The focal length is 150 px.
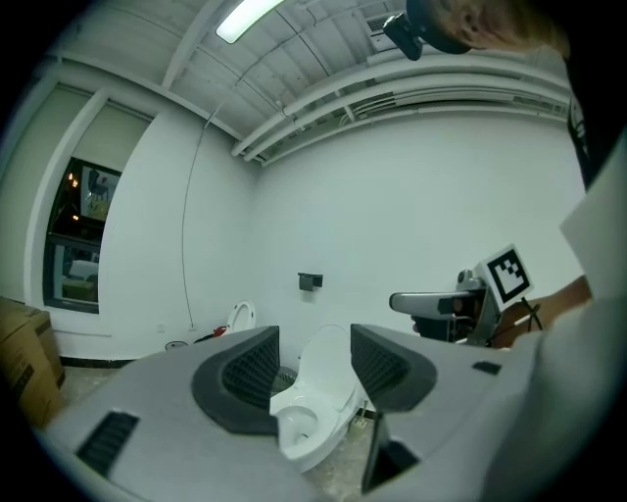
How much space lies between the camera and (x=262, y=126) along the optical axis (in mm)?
1232

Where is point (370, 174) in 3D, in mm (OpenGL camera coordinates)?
(449, 623, -1078)

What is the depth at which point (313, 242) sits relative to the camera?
126.3 cm

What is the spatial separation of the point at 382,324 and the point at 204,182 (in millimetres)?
2164

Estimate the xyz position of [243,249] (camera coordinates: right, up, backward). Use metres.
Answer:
(-0.924, 0.018, -1.794)

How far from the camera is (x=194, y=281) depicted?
128.8cm

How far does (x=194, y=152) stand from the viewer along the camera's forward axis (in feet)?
3.956

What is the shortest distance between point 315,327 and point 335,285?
391 millimetres

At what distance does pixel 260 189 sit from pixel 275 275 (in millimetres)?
1225

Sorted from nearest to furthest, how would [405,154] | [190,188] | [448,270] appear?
[448,270]
[405,154]
[190,188]

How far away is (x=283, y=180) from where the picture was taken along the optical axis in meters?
1.637

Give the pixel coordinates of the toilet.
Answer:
[306, 431]

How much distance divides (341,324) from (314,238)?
717mm

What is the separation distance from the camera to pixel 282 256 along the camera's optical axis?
56.47 inches

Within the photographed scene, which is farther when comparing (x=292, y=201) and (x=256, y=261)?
(x=256, y=261)

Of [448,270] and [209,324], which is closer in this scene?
[448,270]

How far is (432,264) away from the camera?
30.19 inches

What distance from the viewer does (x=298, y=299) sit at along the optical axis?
4.114 feet
